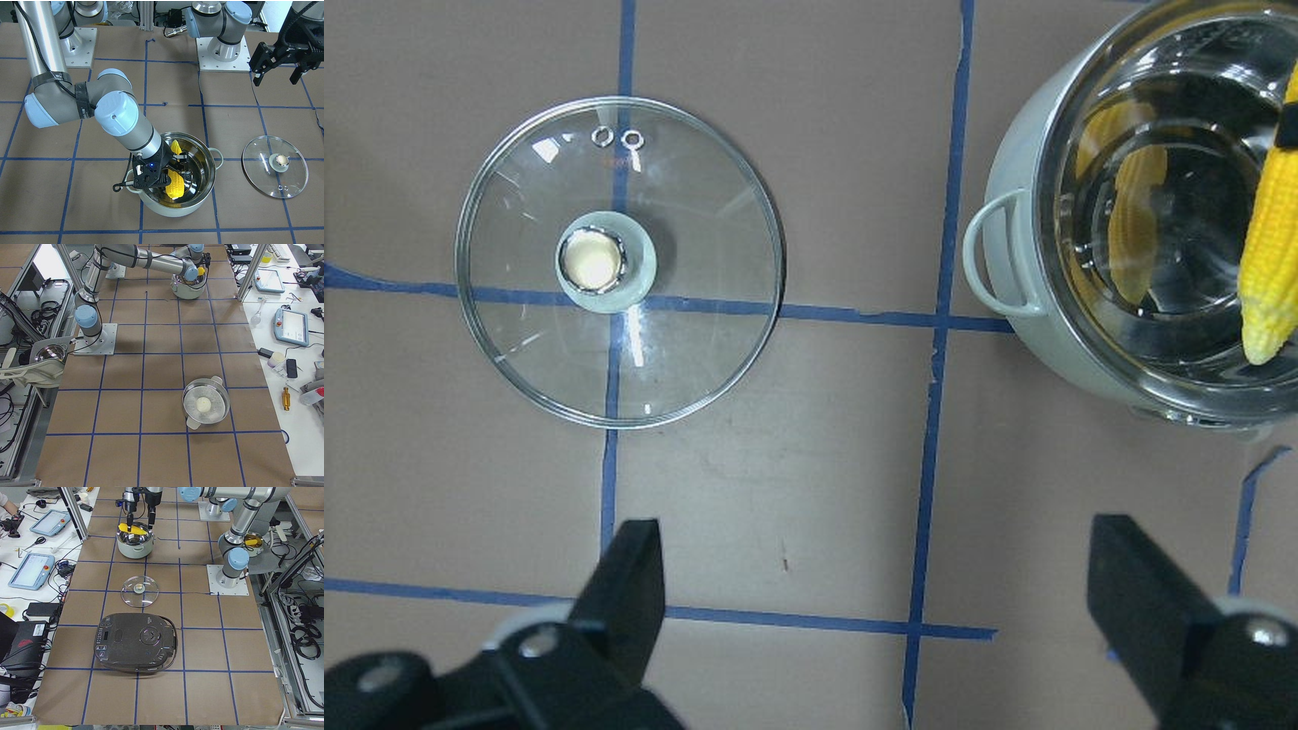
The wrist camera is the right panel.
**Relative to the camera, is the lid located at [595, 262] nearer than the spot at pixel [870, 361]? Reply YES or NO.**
YES

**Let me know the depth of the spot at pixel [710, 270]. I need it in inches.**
Roughly 20.4 in.

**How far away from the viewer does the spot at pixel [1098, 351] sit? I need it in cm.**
Close to 38.6 cm.

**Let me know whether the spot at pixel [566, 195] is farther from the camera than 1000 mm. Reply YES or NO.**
NO

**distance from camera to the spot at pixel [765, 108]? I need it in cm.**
The depth is 50.7 cm.

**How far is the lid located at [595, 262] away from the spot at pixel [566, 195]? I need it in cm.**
Just about 9.3 cm.

